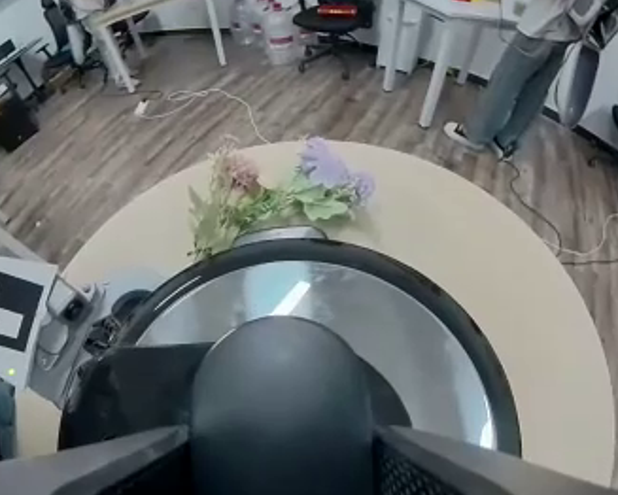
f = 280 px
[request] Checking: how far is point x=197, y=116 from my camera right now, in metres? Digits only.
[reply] 2.088
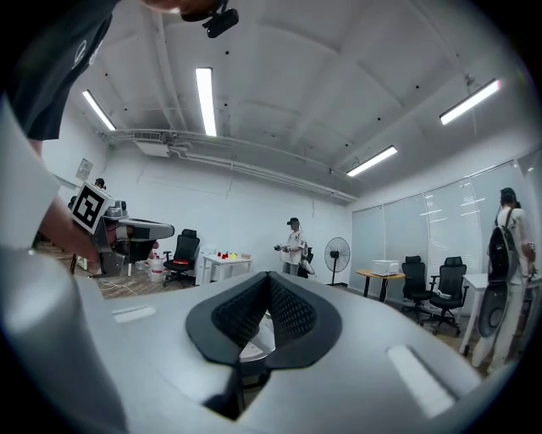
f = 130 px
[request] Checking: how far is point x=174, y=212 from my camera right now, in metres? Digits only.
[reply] 2.803
